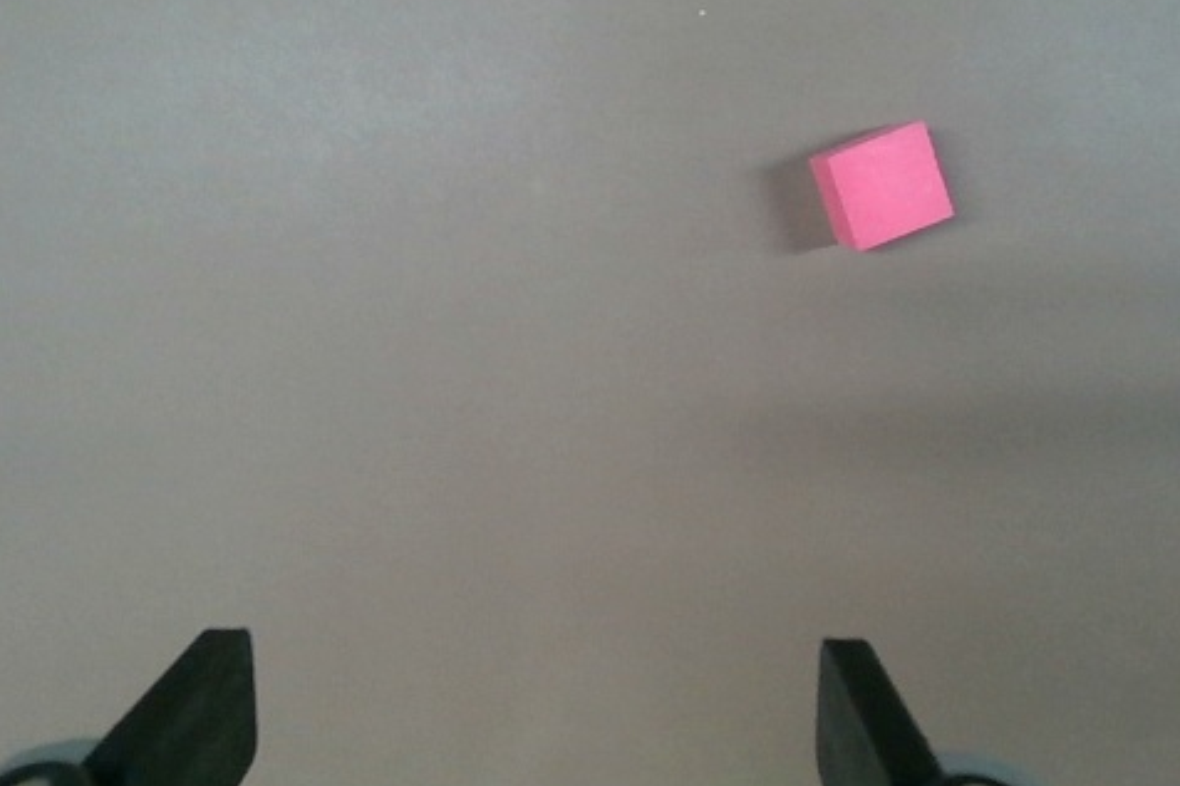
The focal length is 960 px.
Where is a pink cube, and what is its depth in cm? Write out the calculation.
Pixel: (883, 192)
Opposite edges: (827, 206), (937, 167)
Size in pixels = √((937 - 827)² + (206 - 167)²) = 117 px
Real size ≈ 6.6 cm
Distance from the camera = focal length × real size / size in pixels = 960 × 6.6 / 117 = 54.2 cm
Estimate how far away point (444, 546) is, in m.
0.673
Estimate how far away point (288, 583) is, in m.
0.684
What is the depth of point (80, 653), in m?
0.701
